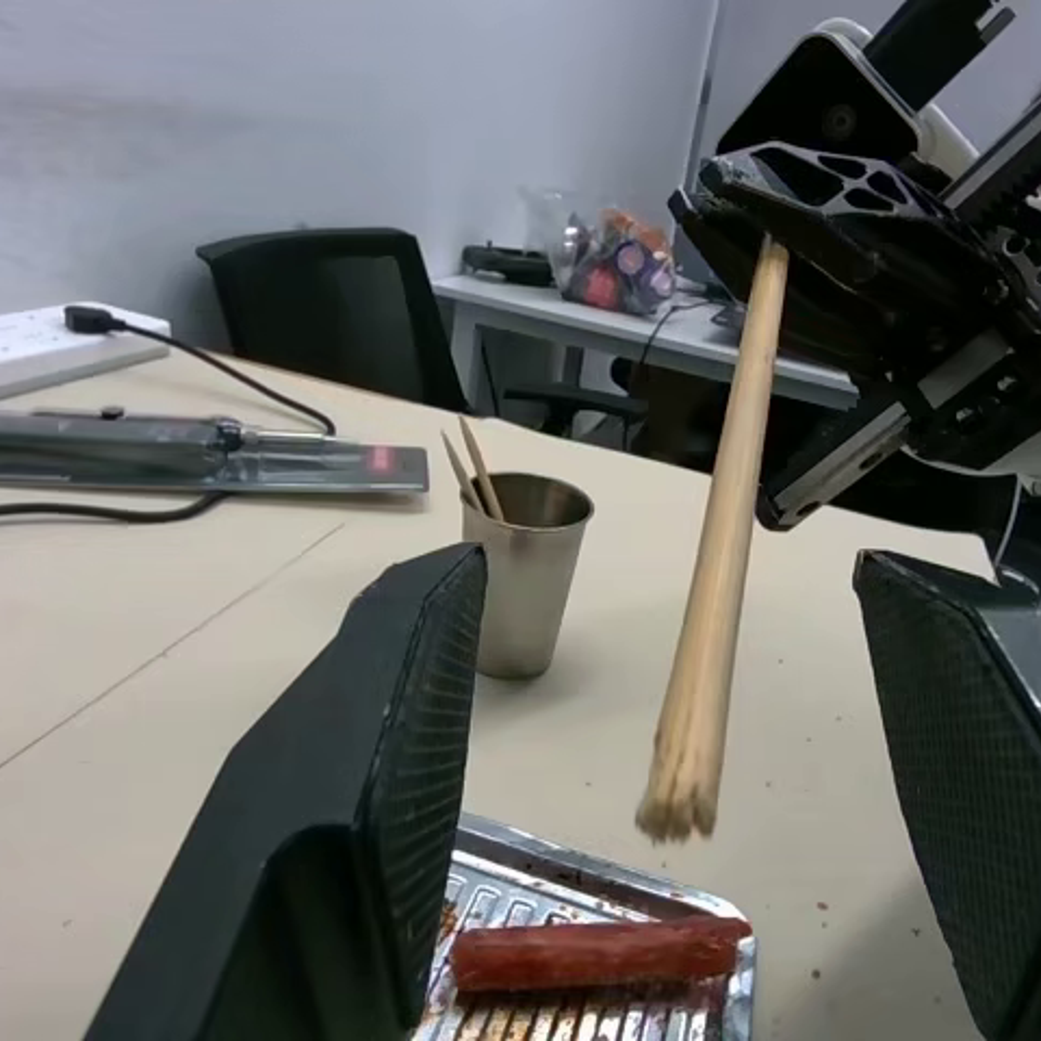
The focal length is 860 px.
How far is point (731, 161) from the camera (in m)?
0.158
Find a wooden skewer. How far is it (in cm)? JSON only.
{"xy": [679, 801], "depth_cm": 7.0}
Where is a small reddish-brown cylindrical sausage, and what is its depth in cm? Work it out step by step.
Pixel: (692, 948)
Edge pixels: (451, 963), (735, 946)
Span in the image = √((735 − 451)² + (963 − 946)²) = 285 px
Actual span ≈ 8.9 cm
Depth = focal length × actual span ÷ span in the image = 860 × 8.9 ÷ 285 = 26.9 cm
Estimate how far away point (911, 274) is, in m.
0.175
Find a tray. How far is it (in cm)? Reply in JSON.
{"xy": [510, 879], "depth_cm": 30.0}
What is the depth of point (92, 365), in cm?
69.4
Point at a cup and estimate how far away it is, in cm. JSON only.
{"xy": [534, 547], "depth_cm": 38.4}
